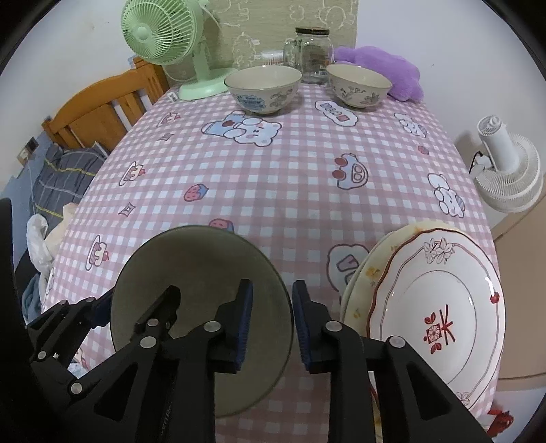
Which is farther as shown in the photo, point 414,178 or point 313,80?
point 313,80

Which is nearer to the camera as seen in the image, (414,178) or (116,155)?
(414,178)

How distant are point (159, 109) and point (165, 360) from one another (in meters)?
0.521

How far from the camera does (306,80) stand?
373mm

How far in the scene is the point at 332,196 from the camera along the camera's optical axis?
9.05 inches

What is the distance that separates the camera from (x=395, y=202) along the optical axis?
220mm

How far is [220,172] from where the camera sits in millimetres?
259

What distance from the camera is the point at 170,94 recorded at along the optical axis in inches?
15.12

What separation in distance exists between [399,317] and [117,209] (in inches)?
14.38

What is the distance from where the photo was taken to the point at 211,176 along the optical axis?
258 mm

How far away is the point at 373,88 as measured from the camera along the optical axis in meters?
0.247

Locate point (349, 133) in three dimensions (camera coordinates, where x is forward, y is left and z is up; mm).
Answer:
(284, -121, 155)

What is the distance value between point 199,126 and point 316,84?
27.9cm

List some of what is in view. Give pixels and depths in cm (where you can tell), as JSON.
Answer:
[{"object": "purple plush toy", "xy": [386, 71], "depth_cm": 30.5}, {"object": "cream plate", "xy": [362, 276], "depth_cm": 14.4}, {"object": "glass jar", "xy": [312, 54]}, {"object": "white plate", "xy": [440, 313], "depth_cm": 13.4}, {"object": "green fan", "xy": [160, 37]}]

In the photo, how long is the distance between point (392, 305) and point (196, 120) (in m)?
0.403

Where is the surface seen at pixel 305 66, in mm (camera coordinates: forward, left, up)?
(342, -74, 361)

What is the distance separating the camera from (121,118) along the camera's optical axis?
59.7cm

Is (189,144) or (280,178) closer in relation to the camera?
(280,178)
